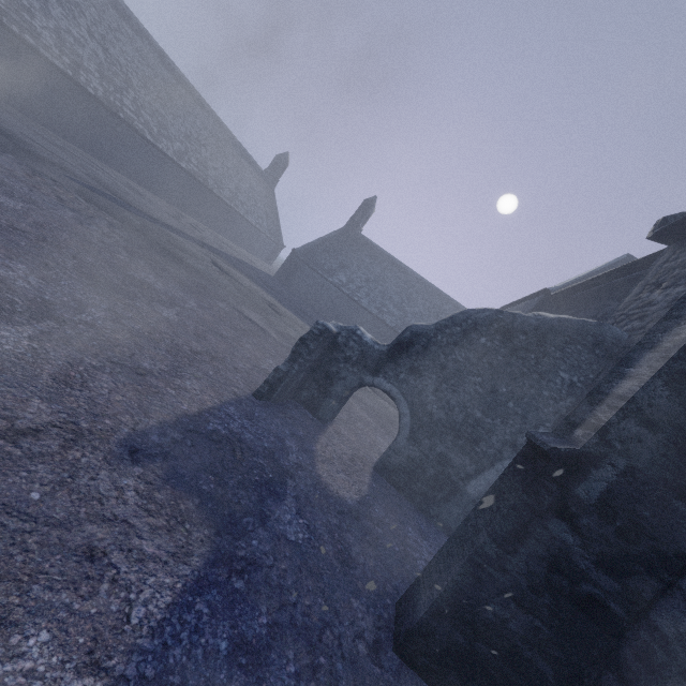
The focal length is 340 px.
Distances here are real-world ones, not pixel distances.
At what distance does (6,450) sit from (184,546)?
54.8 inches

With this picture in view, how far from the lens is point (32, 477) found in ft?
7.61

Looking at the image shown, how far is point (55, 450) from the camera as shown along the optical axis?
8.51ft

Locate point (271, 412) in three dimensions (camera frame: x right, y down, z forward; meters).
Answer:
(-1.20, 1.16, 5.75)

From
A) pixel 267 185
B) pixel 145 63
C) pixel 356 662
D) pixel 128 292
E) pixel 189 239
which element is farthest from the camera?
pixel 267 185

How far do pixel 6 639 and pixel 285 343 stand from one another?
947 centimetres

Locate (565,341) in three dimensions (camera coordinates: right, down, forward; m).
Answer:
(3.82, -0.03, 5.89)

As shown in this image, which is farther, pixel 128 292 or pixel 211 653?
pixel 128 292

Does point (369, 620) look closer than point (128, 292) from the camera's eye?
Yes

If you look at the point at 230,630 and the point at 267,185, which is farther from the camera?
the point at 267,185

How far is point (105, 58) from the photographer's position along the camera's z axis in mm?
20219

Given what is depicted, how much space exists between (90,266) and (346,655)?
267 inches

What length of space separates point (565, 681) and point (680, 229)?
729cm

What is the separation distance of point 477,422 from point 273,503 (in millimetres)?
3964

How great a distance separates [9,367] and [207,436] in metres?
1.89

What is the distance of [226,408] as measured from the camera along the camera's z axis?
15.9 ft

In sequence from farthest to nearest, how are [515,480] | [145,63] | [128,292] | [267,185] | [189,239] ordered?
[267,185]
[145,63]
[189,239]
[128,292]
[515,480]

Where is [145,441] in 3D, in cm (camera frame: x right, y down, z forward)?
(-190, 94, 329)

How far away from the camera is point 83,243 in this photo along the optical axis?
22.3 feet

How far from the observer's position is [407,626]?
10.2 ft

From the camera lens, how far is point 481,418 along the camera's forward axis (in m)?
6.12

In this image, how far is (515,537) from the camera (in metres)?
2.87

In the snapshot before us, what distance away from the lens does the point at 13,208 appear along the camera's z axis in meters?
6.04
